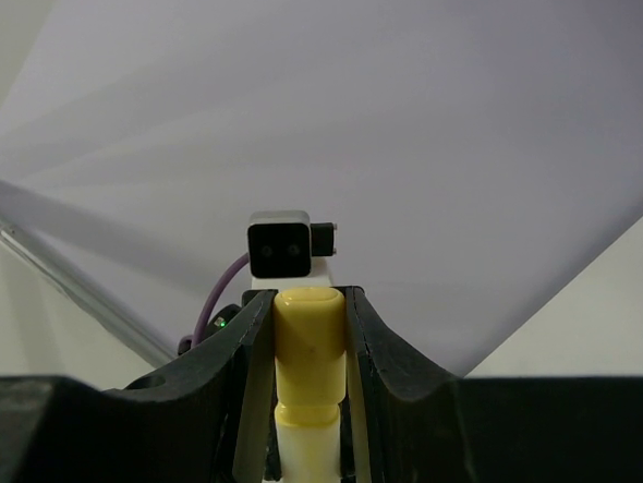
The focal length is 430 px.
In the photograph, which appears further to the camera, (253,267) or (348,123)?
(348,123)

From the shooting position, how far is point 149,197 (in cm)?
77.1

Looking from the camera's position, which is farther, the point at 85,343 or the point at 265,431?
the point at 85,343

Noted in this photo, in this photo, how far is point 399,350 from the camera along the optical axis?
91mm

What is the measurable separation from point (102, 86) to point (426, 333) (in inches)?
27.38

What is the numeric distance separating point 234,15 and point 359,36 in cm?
19.5

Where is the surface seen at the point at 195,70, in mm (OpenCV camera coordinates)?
(-203, -275, 694)

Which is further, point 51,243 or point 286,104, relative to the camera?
point 51,243

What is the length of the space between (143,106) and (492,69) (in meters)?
0.558

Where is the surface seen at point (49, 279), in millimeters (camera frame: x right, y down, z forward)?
(-517, 73, 818)

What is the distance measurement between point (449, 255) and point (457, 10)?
0.363m

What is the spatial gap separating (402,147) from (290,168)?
0.183 meters

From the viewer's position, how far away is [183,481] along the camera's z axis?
0.059 meters

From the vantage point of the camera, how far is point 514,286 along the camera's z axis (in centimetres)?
69.2

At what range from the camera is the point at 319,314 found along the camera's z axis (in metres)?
0.129

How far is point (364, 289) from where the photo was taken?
74.3 centimetres

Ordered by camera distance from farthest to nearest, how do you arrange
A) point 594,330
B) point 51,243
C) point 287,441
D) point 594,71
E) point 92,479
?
1. point 51,243
2. point 594,71
3. point 594,330
4. point 287,441
5. point 92,479

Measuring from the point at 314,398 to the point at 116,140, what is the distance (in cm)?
74.5

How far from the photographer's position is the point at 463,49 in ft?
2.014

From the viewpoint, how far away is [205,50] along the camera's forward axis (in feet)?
2.240

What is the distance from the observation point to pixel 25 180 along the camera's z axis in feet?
2.656

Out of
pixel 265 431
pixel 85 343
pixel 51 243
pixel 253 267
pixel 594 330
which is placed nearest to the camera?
pixel 265 431

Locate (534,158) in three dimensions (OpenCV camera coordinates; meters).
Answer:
(0.318, -0.124, 0.636)
